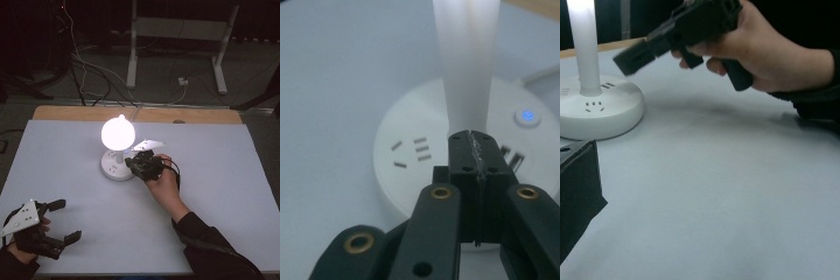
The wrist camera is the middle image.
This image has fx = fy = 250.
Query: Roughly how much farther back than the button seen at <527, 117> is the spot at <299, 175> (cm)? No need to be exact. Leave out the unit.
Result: 4
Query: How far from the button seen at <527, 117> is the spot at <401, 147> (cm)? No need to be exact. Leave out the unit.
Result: 8
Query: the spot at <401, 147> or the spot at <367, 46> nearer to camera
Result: spot at <401, 147>
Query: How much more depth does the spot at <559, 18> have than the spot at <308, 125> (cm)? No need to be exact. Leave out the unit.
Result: 6
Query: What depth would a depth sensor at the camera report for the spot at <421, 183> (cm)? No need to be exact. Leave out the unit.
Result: 14
